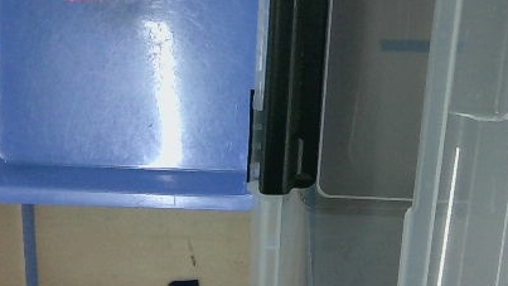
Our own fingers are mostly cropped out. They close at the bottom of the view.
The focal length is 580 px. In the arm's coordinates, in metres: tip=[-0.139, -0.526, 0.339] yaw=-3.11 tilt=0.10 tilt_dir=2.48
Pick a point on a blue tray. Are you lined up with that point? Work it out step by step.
Blue tray: pixel (81, 102)
Where the gripper would land: (324, 77)
Offset right in the image ≈ -0.200 m
Offset up in the image ≈ -0.017 m
Image right, in the arm's axes = (cos(yaw), sin(yaw)) = (cos(-3.11), sin(-3.11)) = (-1.000, -0.032)
Image up, in the arm's axes = (-sin(yaw), cos(yaw)) = (0.032, -1.000)
Move = offset right · image right + offset up · image up = -0.200 · (-1.000, -0.032) + (-0.017) · (0.032, -1.000) = (0.199, 0.023) m
Target = tip + move = (-0.139, -0.526) + (0.199, 0.023) = (0.060, -0.503) m
Length of the move = √(0.199² + 0.023²) = 0.200 m
Lined up (within 0.02 m)? 0.200 ≥ 0.02, so no
